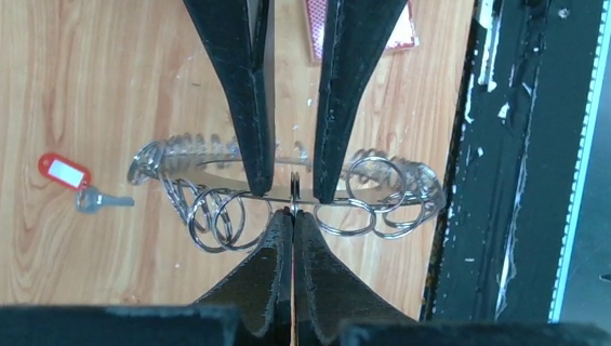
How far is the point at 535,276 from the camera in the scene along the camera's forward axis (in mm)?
460

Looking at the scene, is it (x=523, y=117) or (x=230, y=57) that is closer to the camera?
(x=230, y=57)

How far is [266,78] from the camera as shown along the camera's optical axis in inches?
4.64

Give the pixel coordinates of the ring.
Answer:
[367, 195]

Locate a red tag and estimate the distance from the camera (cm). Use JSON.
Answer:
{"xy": [65, 170], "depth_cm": 41.3}

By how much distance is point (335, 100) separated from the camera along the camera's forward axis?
114mm

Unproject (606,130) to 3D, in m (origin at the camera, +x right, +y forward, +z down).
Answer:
(0.290, 0.452, -0.041)

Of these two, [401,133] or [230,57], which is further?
[401,133]

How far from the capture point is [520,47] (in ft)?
1.44

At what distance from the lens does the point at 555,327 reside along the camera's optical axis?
34 mm

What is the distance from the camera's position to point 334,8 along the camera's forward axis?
98mm

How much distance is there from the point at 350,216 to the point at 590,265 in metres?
0.25

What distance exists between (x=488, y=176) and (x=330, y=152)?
36.5 cm

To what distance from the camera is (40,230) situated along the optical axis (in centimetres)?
42.1

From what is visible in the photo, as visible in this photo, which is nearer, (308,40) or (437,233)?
(308,40)

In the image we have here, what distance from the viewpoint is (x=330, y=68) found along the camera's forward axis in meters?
0.11

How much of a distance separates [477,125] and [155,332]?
0.45 meters

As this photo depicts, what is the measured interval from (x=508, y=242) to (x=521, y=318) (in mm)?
78

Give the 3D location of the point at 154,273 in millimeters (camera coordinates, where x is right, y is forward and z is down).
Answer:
(-141, 434, 93)
